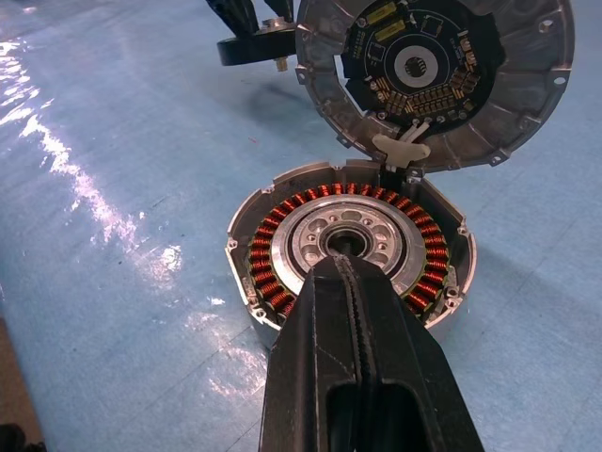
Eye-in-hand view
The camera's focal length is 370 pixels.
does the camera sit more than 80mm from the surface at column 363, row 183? Yep.
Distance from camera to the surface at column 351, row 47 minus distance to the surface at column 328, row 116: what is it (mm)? Around -24mm.
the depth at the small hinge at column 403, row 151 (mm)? Around 165mm.
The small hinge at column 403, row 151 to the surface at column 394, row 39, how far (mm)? Around 47mm.
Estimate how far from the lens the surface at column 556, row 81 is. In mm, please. Around 118mm.
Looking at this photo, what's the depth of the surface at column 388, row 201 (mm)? Around 173mm.
